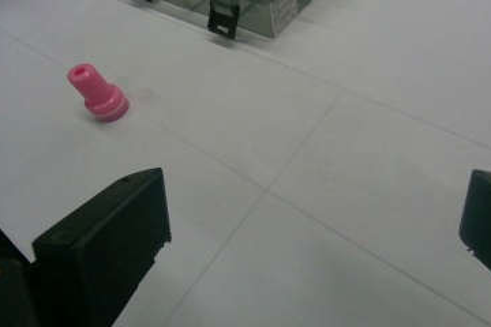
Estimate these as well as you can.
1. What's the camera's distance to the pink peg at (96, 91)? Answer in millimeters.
Maybe 198 millimeters.
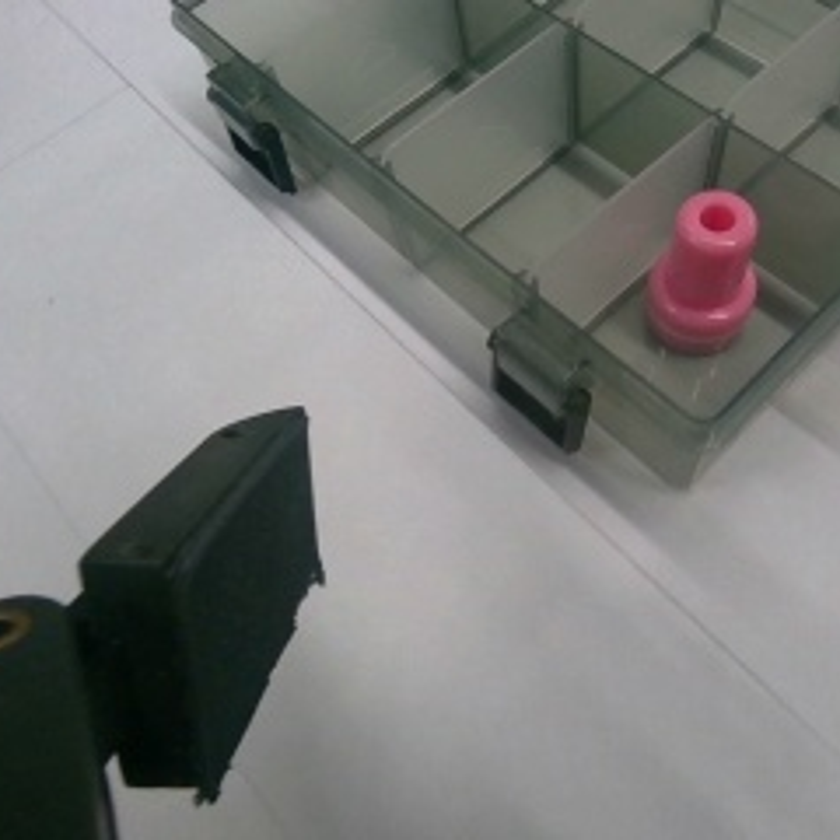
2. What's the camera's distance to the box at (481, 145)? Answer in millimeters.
Maybe 198 millimeters.
